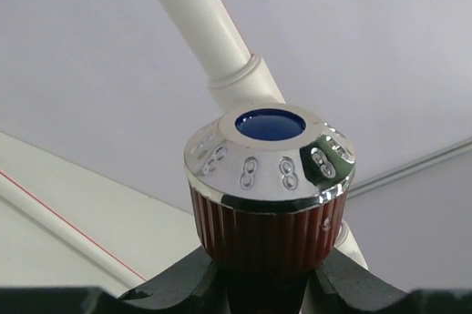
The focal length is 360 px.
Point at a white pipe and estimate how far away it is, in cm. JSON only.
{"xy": [240, 77], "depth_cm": 18.7}
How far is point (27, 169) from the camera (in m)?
0.51
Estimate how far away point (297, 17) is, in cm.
46.5
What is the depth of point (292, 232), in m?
0.08
